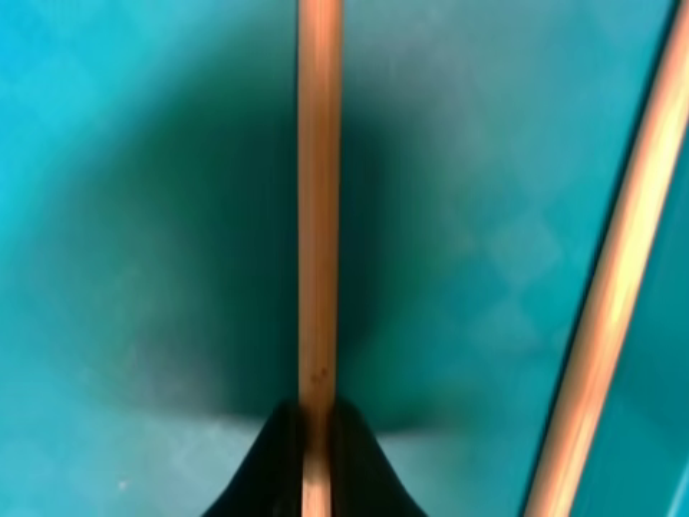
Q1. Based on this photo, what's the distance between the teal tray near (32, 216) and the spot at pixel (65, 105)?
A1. about 2.1 cm

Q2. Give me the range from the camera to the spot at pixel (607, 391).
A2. about 10.0 cm

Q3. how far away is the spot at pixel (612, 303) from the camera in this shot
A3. about 9.3 cm

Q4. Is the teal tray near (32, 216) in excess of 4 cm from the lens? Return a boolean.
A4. true

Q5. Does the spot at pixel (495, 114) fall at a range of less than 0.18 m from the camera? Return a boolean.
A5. true

